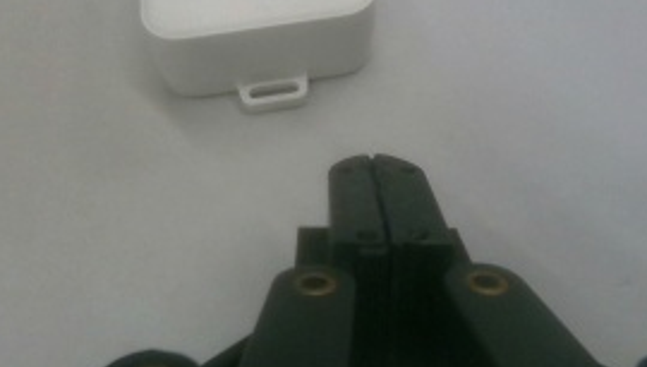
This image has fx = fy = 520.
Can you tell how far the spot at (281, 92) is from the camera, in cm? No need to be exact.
17
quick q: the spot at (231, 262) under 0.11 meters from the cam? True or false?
False.
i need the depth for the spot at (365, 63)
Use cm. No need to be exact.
17
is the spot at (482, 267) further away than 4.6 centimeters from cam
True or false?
True.
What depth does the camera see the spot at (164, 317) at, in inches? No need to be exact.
5
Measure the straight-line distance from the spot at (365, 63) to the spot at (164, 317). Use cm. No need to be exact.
10
